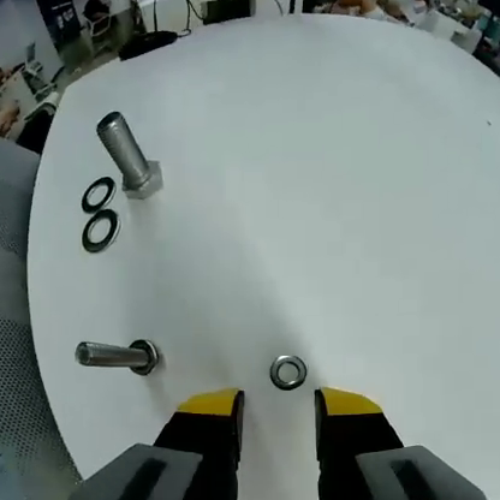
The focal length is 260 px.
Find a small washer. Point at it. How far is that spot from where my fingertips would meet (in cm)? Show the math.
Where the fingertips would meet: at (289, 384), depth ≈ 12.8 cm
Small washer: at (286, 359), depth ≈ 13.6 cm
Ahead = object depth - fingertip depth = 13.6 - 12.8 = 0.8 cm
Right of the fingertips ≈ -0.1 cm
Down from the fingertips ≈ -1.1 cm
Total distance = √(ahead² + right² + down²) = √(0.8² + (-0.1)² + (-1.1)²) = 1.4 cm
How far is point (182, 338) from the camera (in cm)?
13.9
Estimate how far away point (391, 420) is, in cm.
12.4
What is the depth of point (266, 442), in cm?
12.1
